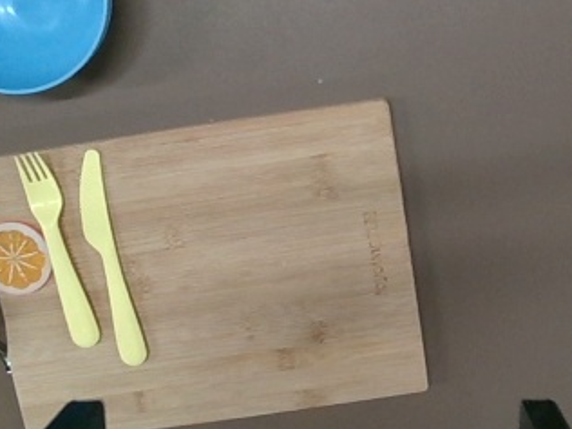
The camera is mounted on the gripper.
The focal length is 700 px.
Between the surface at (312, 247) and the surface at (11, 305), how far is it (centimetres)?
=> 24.1 centimetres.
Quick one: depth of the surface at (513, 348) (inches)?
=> 22.3 inches.
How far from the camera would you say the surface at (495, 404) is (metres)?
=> 0.579 metres.
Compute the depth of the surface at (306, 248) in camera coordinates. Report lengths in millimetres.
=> 551 millimetres.
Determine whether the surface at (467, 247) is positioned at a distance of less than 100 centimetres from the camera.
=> Yep.
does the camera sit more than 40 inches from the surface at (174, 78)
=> Nope.
